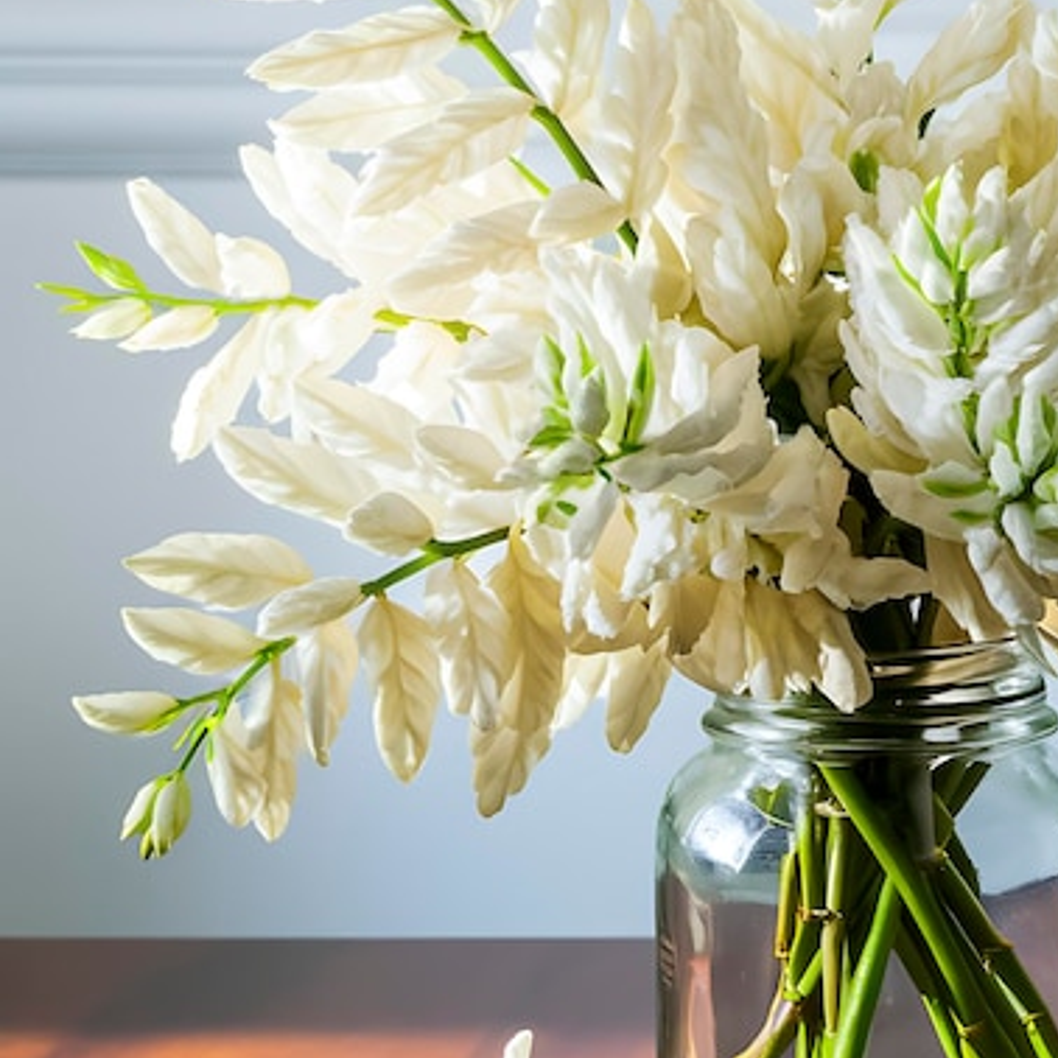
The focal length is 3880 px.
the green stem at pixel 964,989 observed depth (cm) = 86.8
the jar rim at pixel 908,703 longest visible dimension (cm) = 7.7
